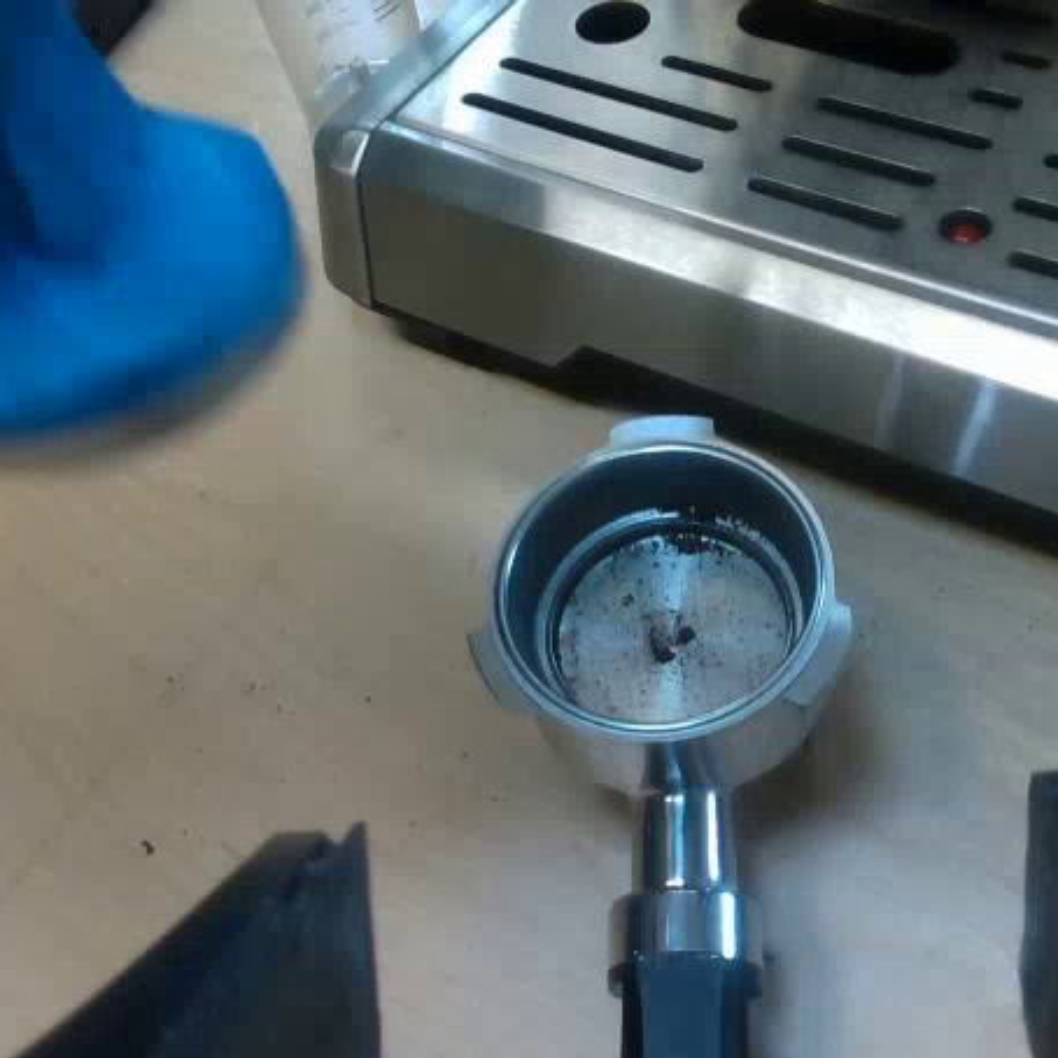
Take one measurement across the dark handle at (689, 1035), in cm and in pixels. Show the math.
Physical span ≈ 2.0 cm
Endpoints: (623, 1035), (746, 1035)
Apparent span = 746 − 623 = 123 px
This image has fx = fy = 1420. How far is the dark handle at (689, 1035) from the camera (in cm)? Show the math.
Distance = focal length × physical span ÷ apparent span = 1420 × 2.0 ÷ 123 = 23.1 cm
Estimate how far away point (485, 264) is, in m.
0.33
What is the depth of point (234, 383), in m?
0.16
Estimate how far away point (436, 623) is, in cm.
32.3
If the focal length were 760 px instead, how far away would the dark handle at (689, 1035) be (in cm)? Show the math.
Distance = focal length × physical span ÷ apparent span = 760 × 2.0 ÷ 123 = 12.4 cm
